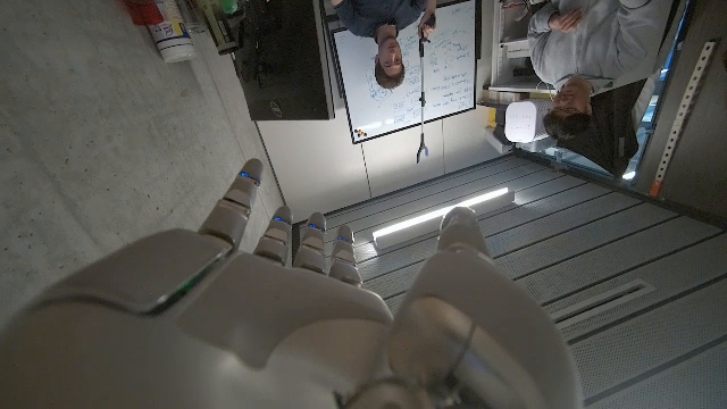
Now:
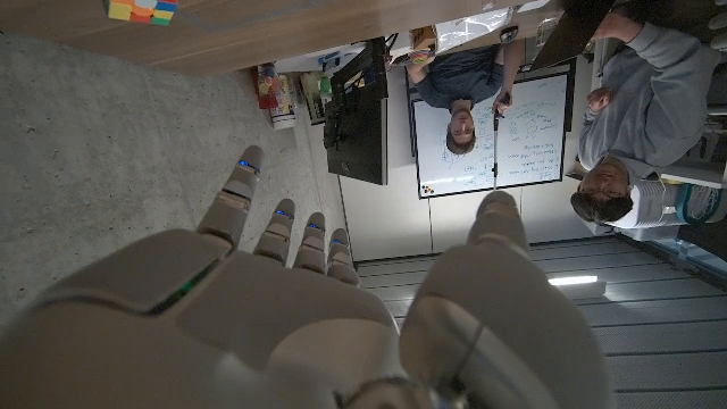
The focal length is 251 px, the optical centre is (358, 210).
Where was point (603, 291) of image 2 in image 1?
[513, 198]
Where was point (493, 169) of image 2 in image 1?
[420, 102]
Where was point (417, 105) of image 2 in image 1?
[338, 36]
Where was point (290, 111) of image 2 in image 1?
[183, 33]
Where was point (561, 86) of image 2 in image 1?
[471, 12]
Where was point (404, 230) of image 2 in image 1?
[342, 180]
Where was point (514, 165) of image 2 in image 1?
[436, 97]
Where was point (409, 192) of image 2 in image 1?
[341, 138]
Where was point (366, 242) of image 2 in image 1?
[301, 198]
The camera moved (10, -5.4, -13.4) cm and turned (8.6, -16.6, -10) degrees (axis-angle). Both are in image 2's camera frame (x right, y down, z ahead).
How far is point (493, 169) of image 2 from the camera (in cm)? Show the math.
Same point in image 1: (420, 102)
Lens distortion: small, but non-square pixels can throw off triangulation
Estimated depth: about 213.0 cm
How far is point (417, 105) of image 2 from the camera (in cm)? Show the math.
Same point in image 1: (338, 36)
Lens distortion: small, but non-square pixels can throw off triangulation
Estimated depth: about 208.0 cm
